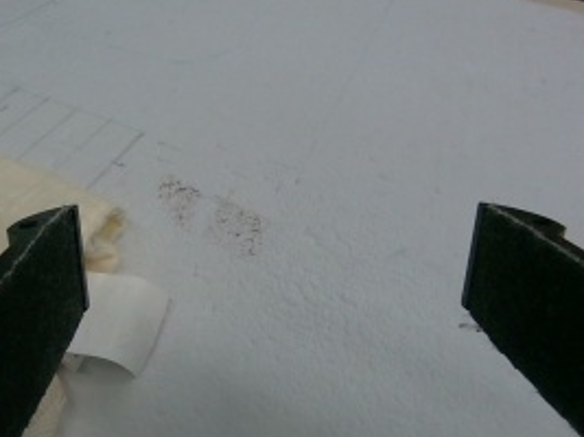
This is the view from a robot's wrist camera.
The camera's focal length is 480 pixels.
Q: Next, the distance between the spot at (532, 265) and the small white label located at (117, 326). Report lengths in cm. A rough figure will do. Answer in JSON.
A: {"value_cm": 12}
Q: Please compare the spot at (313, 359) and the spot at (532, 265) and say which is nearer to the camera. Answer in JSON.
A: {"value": "spot at (532, 265)"}
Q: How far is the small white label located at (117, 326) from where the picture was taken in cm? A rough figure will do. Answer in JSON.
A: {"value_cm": 15}
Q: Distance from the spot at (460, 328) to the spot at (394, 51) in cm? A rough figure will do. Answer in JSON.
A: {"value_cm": 18}
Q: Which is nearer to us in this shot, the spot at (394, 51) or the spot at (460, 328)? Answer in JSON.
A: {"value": "spot at (460, 328)"}
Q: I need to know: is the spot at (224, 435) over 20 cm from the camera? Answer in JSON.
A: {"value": false}
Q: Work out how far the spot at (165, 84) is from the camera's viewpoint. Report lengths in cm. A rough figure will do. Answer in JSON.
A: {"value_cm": 24}
